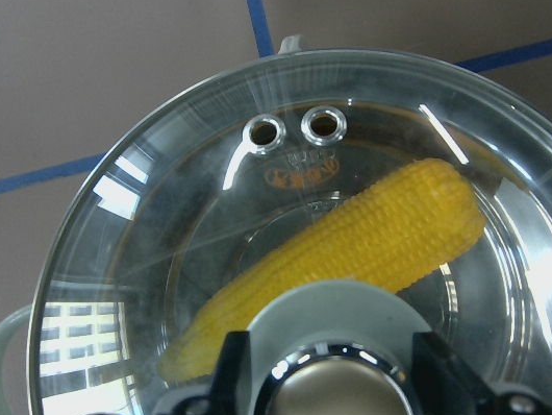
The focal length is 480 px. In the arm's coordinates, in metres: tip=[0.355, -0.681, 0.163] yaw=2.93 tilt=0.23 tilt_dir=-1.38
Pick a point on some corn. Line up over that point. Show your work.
Corn: pixel (411, 223)
Going straight down, the gripper lands at: (333, 355)
Error right in the picture ≈ 0.036 m
Error up in the picture ≈ 0.043 m
Picture right, in the arm's axes = (cos(yaw), sin(yaw)) = (cos(2.93), sin(2.93)) = (-0.978, 0.210)
Picture up, in the arm's axes = (-sin(yaw), cos(yaw)) = (-0.210, -0.978)
Move = error right × picture right + error up × picture up = 0.036 × (-0.978, 0.210) + 0.043 × (-0.210, -0.978) = (-0.044, -0.034) m
Goal = tip + move = (0.355, -0.681) + (-0.044, -0.034) = (0.311, -0.715) m
Distance to move = √((-0.044)² + (-0.034)²) = 0.056 m
Lined up to begin with (within 0.02 m)? 0.056 ≥ 0.02, so no
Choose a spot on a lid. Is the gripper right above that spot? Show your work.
Lid: pixel (110, 296)
Going straight down, the gripper lands at: (333, 355)
Error right in the picture ≈ -0.098 m
Error up in the picture ≈ 0.014 m
Picture right, in the arm's axes = (cos(yaw), sin(yaw)) = (cos(2.93), sin(2.93)) = (-0.978, 0.210)
Picture up, in the arm's axes = (-sin(yaw), cos(yaw)) = (-0.210, -0.978)
Move = error right × picture right + error up × picture up = -0.098 × (-0.978, 0.210) + 0.014 × (-0.210, -0.978) = (0.093, -0.034) m
Goal = tip + move = (0.355, -0.681) + (0.093, -0.034) = (0.448, -0.715) m
Distance to move = √(0.093² + (-0.034)²) = 0.099 m
Lined up (within 0.02 m)? 0.099 ≥ 0.02, so no
